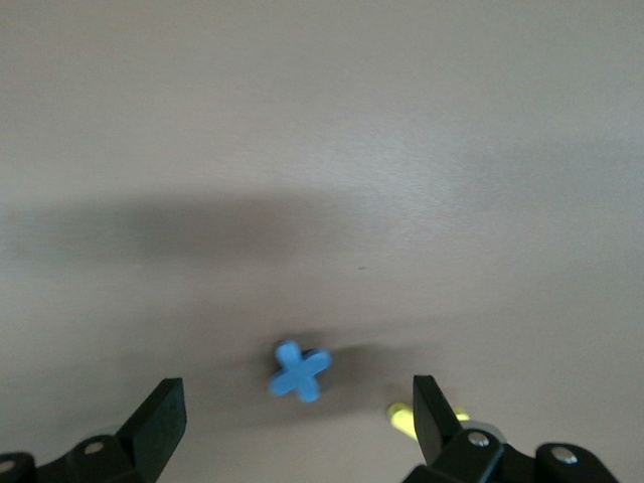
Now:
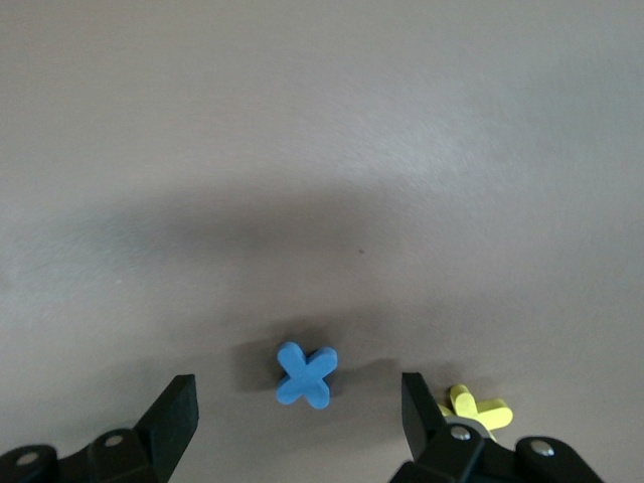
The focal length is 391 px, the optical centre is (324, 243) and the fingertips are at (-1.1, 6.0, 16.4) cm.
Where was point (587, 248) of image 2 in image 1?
[542, 288]
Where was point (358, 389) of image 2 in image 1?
[344, 387]
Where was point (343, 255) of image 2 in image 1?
[346, 269]
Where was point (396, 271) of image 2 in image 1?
[390, 288]
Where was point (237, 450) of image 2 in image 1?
[226, 434]
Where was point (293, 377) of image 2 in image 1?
[287, 372]
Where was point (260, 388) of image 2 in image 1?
[254, 379]
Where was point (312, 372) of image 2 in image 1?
[305, 369]
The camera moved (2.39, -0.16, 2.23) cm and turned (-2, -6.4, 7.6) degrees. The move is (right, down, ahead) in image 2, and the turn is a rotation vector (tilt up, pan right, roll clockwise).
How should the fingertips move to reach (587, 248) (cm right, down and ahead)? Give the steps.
Same point in image 1: (542, 288)
Lens distortion: small
Without the rotation = (542, 288) rotated by (2, 6.4, -7.6) degrees = (606, 243)
Disparity in x = 606 - 587 = 19 px
Pixels from centre = 606 - 324 = 282 px
Depth = (focal length * move right - pixels from centre * move ahead) / disparity = (391 * 2.39 - 282 * 2.23) / 19 = (934.49 - 628.86) / 19 = 305.63 / 19 = 16.1 cm
Right of the camera ~ 11.0 cm
Down from the camera ~ 0.2 cm
From the fingertips = (right, down, depth) - fingertips = (11.0, 0.2, 16.1) - (-1.1, 6.0, 16.4) = (12.1, -5.8, -0.3) cm
Would closing now pinch that exact spot? no
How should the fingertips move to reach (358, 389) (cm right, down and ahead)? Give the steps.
Same point in image 1: (344, 387)
Lens distortion: small
Without the rotation = (344, 387) rotated by (2, 6.4, -7.6) degrees = (406, 367)
Disparity in x = 406 - 358 = 48 px
Pixels from centre = 406 - 324 = 82 px
Depth = (focal length * move right - pixels from centre * move ahead) / disparity = (391 * 2.39 - 82 * 2.23) / 48 = (934.49 - 182.86) / 48 = 751.63 / 48 = 15.7 cm
Right of the camera = (x - centre x) * depth / focal length = (358 - 324) * 15.7 / 391 = 1.4 cm
Down from the camera = (y - centre y) * depth / focal length = (389 - 243) * 15.7 / 391 = 5.9 cm
From the fingertips = (right, down, depth) - fingertips = (1.4, 5.9, 15.7) - (-1.1, 6.0, 16.4) = (2.5, -0.1, -0.7) cm
Would closing now pinch that exact spot? maybe
